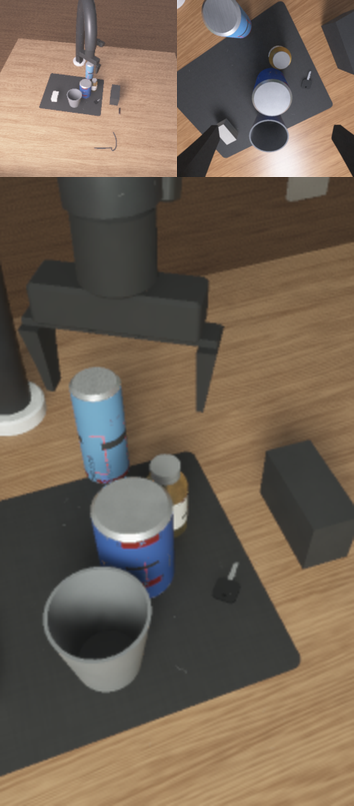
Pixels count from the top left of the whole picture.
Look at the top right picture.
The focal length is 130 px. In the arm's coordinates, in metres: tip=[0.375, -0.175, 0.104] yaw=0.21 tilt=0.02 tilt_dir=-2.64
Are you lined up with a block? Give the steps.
Block: pixel (352, 41)
Going straight down, the gripper lands at: (272, 90)
Error right in the image ≈ 0.148 m
Error up in the image ≈ 0.083 m
Image right, in the arm's axes = (cos(yaw), sin(yaw)) = (cos(0.21), sin(0.21)) = (0.978, 0.208)
Image up, in the arm's axes = (-sin(yaw), cos(yaw)) = (-0.208, 0.978)
Move = error right × image right + error up × image up = 0.148 × (0.978, 0.208) + 0.083 × (-0.208, 0.978) = (0.127, 0.112) m
Target = tip + move = (0.375, -0.175) + (0.127, 0.112) = (0.502, -0.063) m
Distance to move = √(0.127² + 0.112²) = 0.169 m
Lined up (within 0.02 m)? 0.169 ≥ 0.02, so no
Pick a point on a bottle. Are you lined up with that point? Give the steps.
Bottle: pixel (279, 57)
Going straight down, the gripper lands at: (272, 90)
Error right in the image ≈ 0.012 m
Error up in the image ≈ 0.056 m
Image right, in the arm's axes = (cos(yaw), sin(yaw)) = (cos(0.21), sin(0.21)) = (0.978, 0.208)
Image up, in the arm's axes = (-sin(yaw), cos(yaw)) = (-0.208, 0.978)
Move = error right × image right + error up × image up = 0.012 × (0.978, 0.208) + 0.056 × (-0.208, 0.978) = (0.000, 0.057) m
Target = tip + move = (0.375, -0.175) + (0.000, 0.057) = (0.375, -0.118) m
Distance to move = √(0.000² + 0.057²) = 0.057 m
Lined up (within 0.02 m)? 0.057 ≥ 0.02, so no
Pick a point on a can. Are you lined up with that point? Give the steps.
Can: pixel (271, 93)
Going straight down, the gripper lands at: (272, 90)
Error right in the image ≈ -0.002 m
Error up in the image ≈ -0.004 m
Image right, in the arm's axes = (cos(yaw), sin(yaw)) = (cos(0.21), sin(0.21)) = (0.978, 0.208)
Image up, in the arm's axes = (-sin(yaw), cos(yaw)) = (-0.208, 0.978)
Move = error right × image right + error up × image up = -0.002 × (0.978, 0.208) + (-0.004) × (-0.208, 0.978) = (-0.001, -0.004) m
Target = tip + move = (0.375, -0.175) + (-0.001, -0.004) = (0.374, -0.179) m
Distance to move = √((-0.001)² + (-0.004)²) = 0.004 m
Lined up (within 0.02 m)? 0.004 < 0.02, so yes
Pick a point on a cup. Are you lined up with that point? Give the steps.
Cup: pixel (268, 133)
Going straight down, the gripper lands at: (272, 90)
Error right in the image ≈ -0.004 m
Error up in the image ≈ -0.147 m
Image right, in the arm's axes = (cos(yaw), sin(yaw)) = (cos(0.21), sin(0.21)) = (0.978, 0.208)
Image up, in the arm's axes = (-sin(yaw), cos(yaw)) = (-0.208, 0.978)
Move = error right × image right + error up × image up = -0.004 × (0.978, 0.208) + (-0.147) × (-0.208, 0.978) = (0.027, -0.145) m
Target = tip + move = (0.375, -0.175) + (0.027, -0.145) = (0.402, -0.320) m
Distance to move = √(0.027² + (-0.145)²) = 0.147 m
Lined up (within 0.02 m)? 0.147 ≥ 0.02, so no
